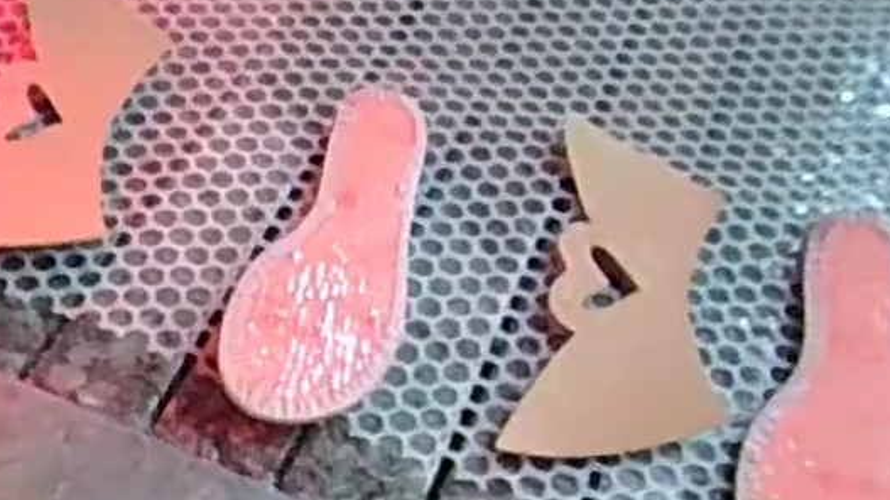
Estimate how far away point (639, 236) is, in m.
0.574
